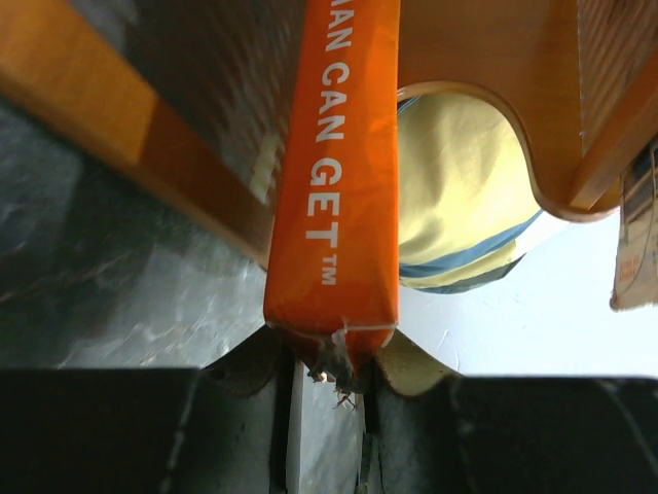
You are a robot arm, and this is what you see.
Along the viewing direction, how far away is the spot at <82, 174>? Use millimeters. 104
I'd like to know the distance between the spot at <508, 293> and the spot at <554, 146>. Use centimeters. 70.7
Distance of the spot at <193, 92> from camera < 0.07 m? No.
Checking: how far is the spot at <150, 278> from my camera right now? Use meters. 0.133
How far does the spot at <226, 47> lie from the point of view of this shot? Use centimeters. 16.5
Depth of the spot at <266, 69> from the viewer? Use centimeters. 20.2
